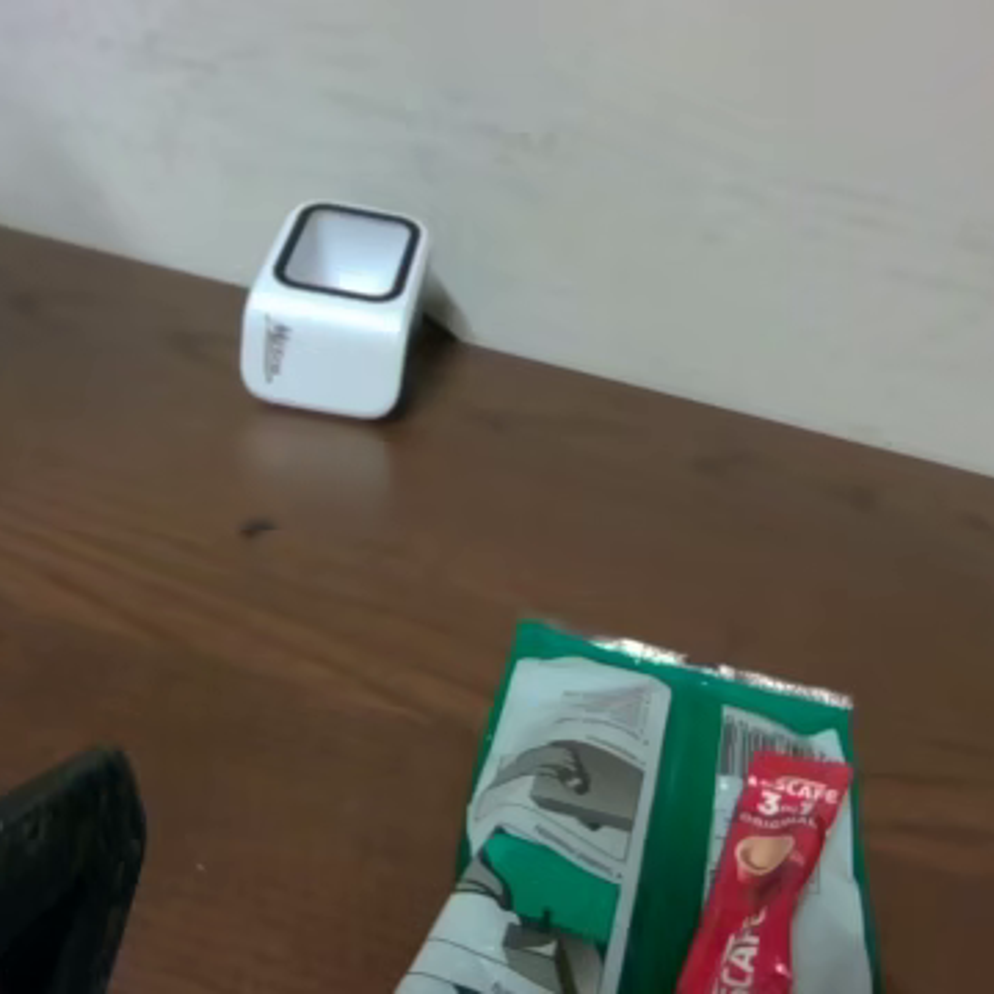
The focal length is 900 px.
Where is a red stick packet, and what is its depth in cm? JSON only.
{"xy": [793, 788], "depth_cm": 29.3}
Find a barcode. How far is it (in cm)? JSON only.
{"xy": [744, 741], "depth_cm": 32.3}
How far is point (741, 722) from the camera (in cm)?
33.2
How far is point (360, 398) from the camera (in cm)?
49.7
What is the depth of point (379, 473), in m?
0.464
